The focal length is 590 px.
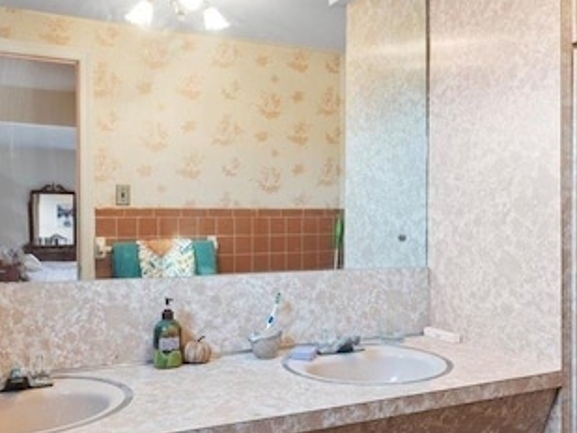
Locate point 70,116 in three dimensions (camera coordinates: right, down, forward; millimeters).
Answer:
(-597, -272, 1658)

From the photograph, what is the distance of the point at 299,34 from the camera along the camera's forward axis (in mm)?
1966

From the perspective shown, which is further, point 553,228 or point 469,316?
point 469,316

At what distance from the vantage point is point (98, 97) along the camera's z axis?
1682 mm

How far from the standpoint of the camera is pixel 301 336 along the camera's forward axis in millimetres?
1847

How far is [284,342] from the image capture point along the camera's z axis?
1.82 meters

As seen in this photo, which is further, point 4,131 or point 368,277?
point 368,277

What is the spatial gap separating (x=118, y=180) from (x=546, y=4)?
126 centimetres

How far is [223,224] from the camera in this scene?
1.82 m

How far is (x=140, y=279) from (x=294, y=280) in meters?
0.47

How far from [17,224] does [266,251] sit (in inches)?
27.6

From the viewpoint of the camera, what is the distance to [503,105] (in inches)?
67.2

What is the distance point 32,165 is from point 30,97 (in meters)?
0.18

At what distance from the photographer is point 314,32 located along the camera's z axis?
1.99 meters

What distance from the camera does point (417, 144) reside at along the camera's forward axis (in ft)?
6.71

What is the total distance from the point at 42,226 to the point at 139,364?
0.45 meters

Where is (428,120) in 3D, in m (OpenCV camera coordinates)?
(0.48, -0.33, 2.03)

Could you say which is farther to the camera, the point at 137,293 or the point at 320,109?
the point at 320,109

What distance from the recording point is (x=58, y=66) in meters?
1.65

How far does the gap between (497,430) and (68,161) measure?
1346 millimetres

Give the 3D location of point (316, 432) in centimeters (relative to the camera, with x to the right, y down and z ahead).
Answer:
(6, 46, 124)
